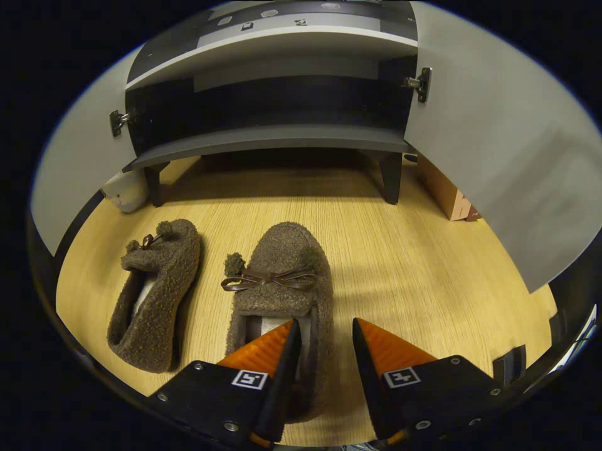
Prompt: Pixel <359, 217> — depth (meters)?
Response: 0.309

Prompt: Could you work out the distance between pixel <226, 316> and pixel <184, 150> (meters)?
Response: 0.267

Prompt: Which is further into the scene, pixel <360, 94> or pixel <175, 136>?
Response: pixel <360, 94>

